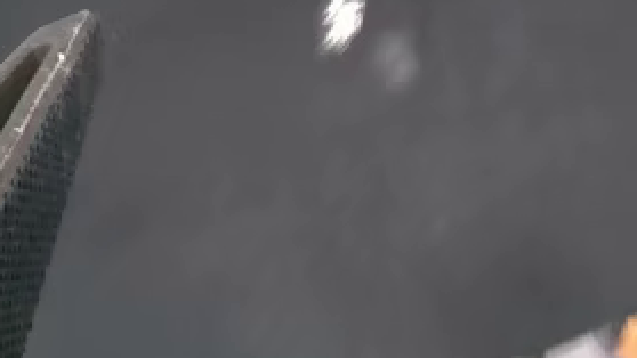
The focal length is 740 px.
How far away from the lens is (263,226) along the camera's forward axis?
400 mm

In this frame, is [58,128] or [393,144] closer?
[58,128]

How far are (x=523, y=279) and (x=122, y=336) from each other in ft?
0.736

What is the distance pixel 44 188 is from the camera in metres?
0.099

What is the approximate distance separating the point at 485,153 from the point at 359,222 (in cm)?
8.2

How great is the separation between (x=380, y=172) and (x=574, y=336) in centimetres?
14.9

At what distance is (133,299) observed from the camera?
0.391m

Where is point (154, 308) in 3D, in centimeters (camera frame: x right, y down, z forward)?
(-8.7, 6.8, 39.3)

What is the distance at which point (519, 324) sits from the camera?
1.403ft

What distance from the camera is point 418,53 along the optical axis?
409 millimetres

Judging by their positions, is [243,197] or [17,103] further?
[243,197]

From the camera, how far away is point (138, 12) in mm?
380

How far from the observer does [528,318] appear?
429 mm

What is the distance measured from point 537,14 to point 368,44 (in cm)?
10.1

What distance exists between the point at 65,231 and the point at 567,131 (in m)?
0.284

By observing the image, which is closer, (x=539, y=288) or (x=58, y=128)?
(x=58, y=128)

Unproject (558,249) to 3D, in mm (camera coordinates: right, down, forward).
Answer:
(137, 40, 430)

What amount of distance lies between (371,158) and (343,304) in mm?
81

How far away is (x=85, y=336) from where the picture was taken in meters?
0.388

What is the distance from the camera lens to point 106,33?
37.9 centimetres

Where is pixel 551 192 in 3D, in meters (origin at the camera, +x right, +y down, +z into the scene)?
(0.133, 0.007, 0.428)
